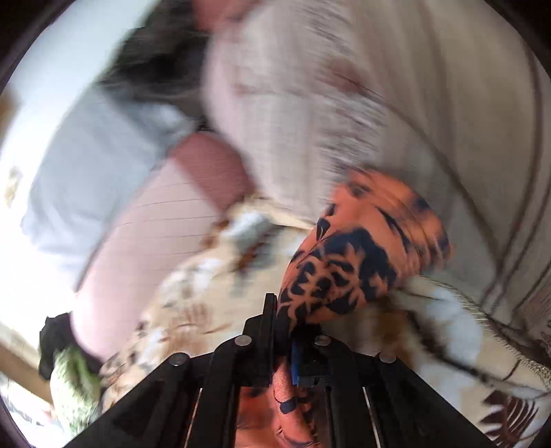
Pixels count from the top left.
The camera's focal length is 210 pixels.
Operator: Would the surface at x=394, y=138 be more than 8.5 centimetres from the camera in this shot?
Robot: Yes
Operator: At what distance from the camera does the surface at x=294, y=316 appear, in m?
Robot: 0.09 metres
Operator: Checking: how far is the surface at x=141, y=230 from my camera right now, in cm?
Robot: 36 centimetres
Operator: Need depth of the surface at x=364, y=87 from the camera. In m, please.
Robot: 0.12 metres
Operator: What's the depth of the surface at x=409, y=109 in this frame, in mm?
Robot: 102 millimetres
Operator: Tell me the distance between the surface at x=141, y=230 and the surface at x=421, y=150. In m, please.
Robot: 0.46 metres
